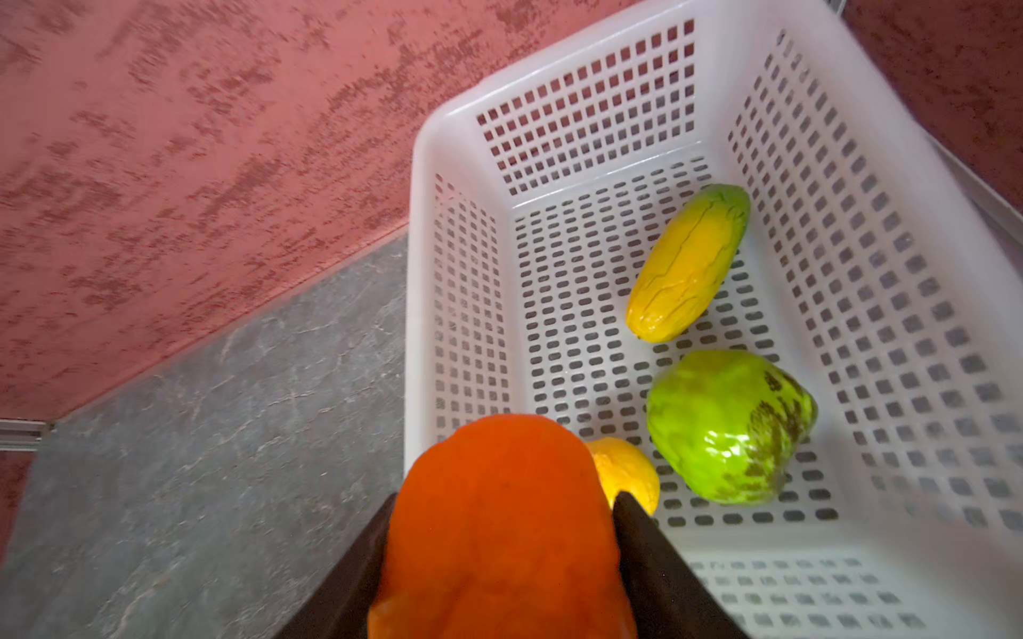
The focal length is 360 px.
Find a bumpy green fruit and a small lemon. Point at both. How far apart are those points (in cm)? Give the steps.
Bumpy green fruit: at (730, 414), depth ≈ 16.8 cm
Small lemon: at (626, 471), depth ≈ 20.3 cm
Offset across the image ≈ 5.4 cm
Depth offset = 20.3 − 16.8 = 3.5 cm
Distance = √(offset across the image² + depth offset²) = √(5.4² + 3.5²) = 6.4 cm
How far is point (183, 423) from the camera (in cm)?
45.5
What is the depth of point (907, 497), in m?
0.170
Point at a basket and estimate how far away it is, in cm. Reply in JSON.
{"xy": [871, 291], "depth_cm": 17.6}
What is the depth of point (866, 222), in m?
0.170
